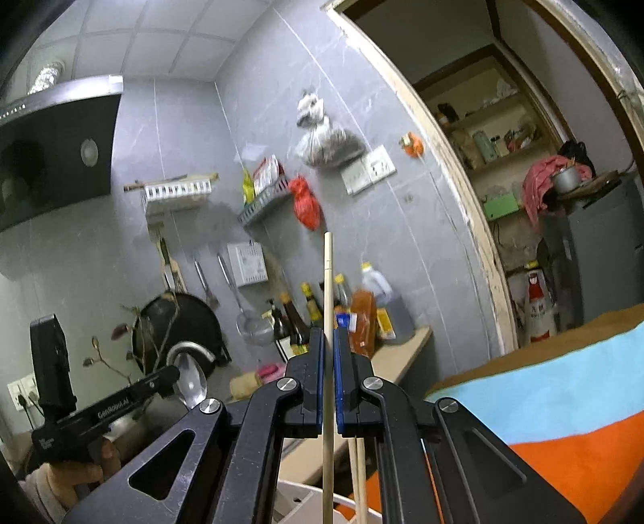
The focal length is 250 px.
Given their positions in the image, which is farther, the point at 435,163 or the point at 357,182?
the point at 357,182

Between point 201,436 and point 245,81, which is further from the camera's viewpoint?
point 245,81

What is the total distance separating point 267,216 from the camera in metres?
1.010

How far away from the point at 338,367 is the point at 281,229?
944 millimetres

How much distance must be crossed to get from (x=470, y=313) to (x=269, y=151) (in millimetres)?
938

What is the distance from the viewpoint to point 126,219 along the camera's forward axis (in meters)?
0.643

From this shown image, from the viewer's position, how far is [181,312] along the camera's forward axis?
2.150ft

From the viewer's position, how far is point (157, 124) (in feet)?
2.547

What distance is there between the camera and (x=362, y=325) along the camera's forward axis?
26.96 inches

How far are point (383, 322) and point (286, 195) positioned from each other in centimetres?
54.4

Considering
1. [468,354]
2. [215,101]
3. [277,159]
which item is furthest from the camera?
[215,101]

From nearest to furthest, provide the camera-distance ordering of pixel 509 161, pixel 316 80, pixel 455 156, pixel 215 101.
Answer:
pixel 455 156 < pixel 316 80 < pixel 215 101 < pixel 509 161

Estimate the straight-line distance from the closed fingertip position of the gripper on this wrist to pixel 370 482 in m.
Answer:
0.275

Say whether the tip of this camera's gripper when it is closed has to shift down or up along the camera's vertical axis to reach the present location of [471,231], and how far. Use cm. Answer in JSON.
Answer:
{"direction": "up", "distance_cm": 14.1}

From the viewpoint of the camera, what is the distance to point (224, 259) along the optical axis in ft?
2.905

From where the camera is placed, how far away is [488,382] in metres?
0.308

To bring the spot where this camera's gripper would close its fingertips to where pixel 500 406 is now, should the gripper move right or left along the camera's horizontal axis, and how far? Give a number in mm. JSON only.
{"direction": "right", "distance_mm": 245}

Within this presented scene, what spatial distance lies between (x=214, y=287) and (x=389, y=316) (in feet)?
1.967

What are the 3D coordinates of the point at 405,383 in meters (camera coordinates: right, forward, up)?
(0.291, 0.785, -0.398)

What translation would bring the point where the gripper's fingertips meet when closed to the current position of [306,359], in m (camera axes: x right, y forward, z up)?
(-0.008, -0.034, 0.002)

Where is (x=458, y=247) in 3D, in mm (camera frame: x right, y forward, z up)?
(360, 591, 64)

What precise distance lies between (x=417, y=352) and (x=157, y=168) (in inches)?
43.70

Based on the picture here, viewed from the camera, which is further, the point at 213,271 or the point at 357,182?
the point at 213,271

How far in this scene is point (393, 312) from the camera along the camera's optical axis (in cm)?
66.7

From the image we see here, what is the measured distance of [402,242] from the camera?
0.690m

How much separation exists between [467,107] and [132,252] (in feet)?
7.379

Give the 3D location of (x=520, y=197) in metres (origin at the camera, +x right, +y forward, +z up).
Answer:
(1.438, 1.324, 0.543)
